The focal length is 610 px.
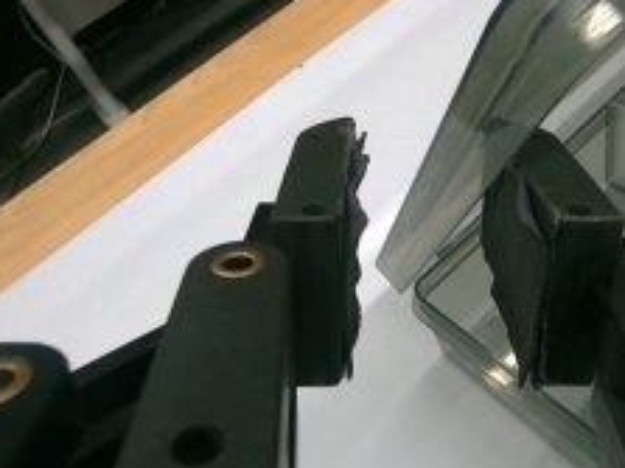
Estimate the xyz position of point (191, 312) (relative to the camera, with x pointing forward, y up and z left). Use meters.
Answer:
(0.069, -0.008, 0.013)

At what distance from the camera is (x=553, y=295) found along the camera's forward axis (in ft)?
0.258

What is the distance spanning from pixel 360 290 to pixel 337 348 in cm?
15.1

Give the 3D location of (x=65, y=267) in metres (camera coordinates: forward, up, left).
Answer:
(0.303, -0.015, 0.115)

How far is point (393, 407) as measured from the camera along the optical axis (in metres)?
0.203

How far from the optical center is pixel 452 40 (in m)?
0.317

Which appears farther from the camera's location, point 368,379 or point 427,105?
point 427,105

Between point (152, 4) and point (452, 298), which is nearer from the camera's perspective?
point (452, 298)

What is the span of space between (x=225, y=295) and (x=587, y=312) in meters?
0.047

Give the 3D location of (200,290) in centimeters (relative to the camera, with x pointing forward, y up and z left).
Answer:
(7.3, -0.6, 1.3)

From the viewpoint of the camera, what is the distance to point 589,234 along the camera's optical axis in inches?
2.94

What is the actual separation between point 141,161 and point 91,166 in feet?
0.119

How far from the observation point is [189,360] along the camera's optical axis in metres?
0.063

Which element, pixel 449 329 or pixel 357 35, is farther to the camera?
pixel 357 35

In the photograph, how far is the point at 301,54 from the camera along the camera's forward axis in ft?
1.293

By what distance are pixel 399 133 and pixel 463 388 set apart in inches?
5.16

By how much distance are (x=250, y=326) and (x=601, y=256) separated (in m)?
0.045

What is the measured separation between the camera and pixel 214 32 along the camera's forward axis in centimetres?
180.8

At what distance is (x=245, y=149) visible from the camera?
1.031 ft

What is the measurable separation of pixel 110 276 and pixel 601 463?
219 millimetres

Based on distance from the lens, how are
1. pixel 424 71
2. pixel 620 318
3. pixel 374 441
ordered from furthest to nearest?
pixel 424 71 > pixel 374 441 > pixel 620 318

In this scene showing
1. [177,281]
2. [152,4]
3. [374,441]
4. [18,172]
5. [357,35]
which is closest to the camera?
[374,441]

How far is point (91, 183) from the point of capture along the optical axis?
376 mm
